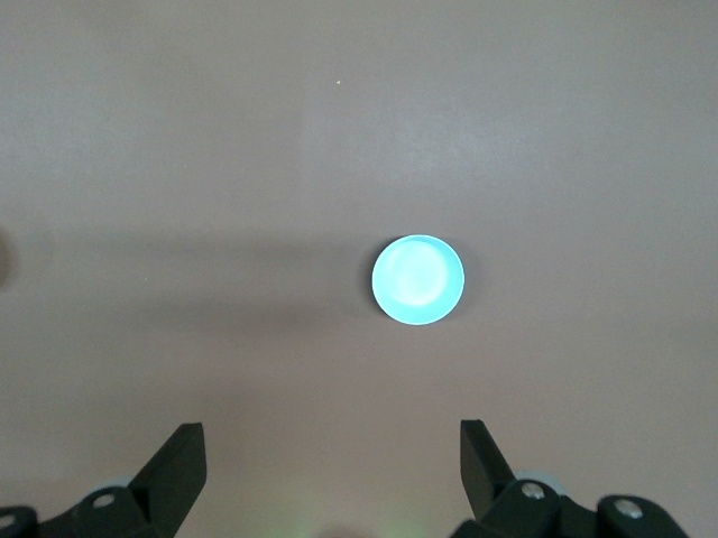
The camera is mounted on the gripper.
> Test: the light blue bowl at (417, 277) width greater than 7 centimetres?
Yep
